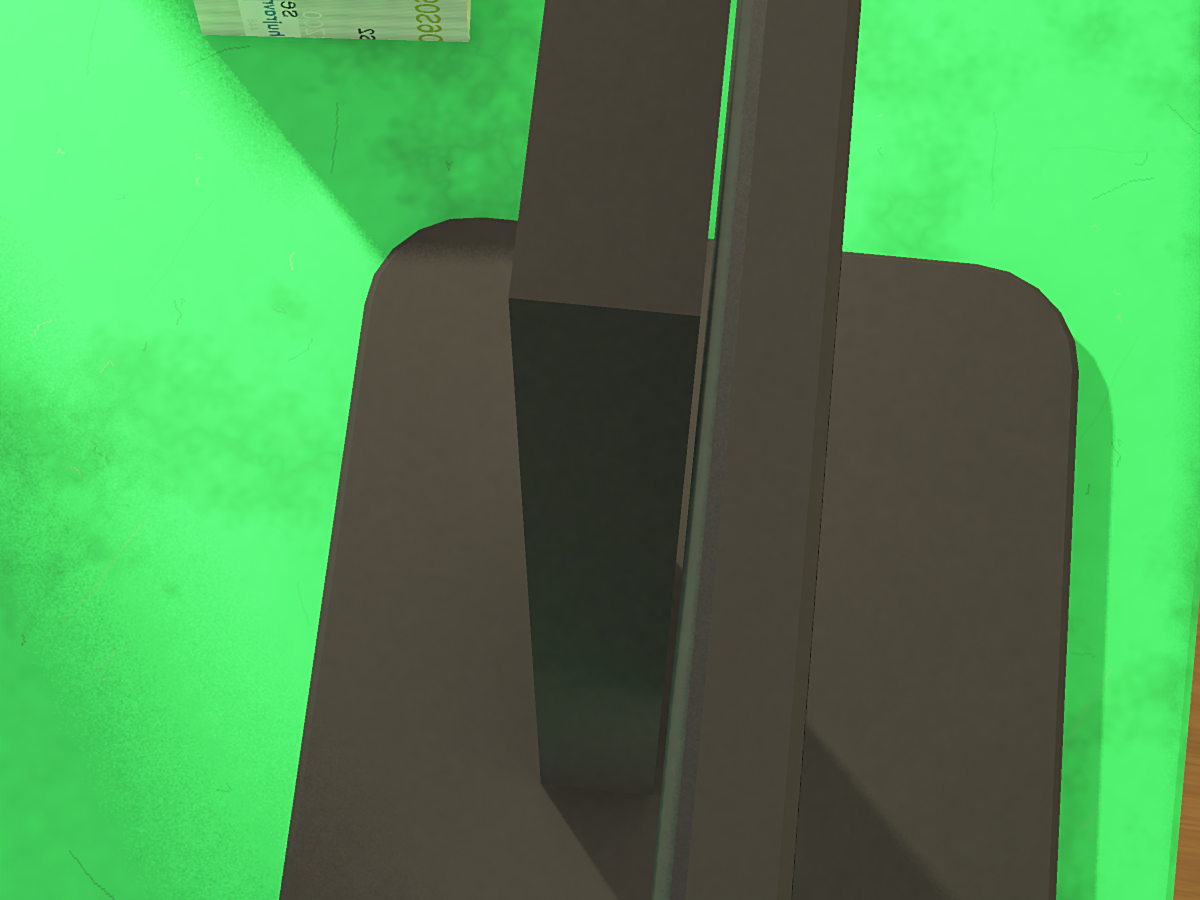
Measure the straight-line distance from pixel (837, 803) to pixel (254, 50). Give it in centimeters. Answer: Estimated: 23.9 cm.
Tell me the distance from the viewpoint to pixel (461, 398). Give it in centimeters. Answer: Its depth is about 63.9 cm.
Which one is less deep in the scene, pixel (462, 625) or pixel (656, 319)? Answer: Going with pixel (656, 319).
